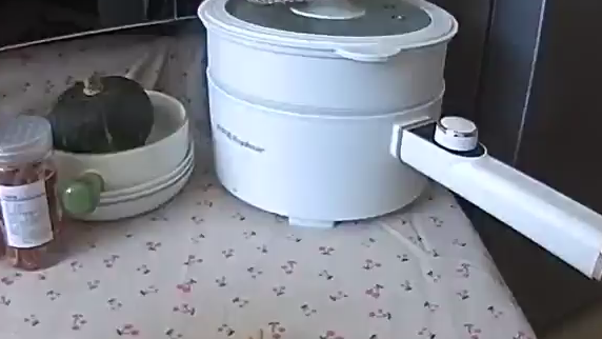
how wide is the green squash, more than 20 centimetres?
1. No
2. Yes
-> 1
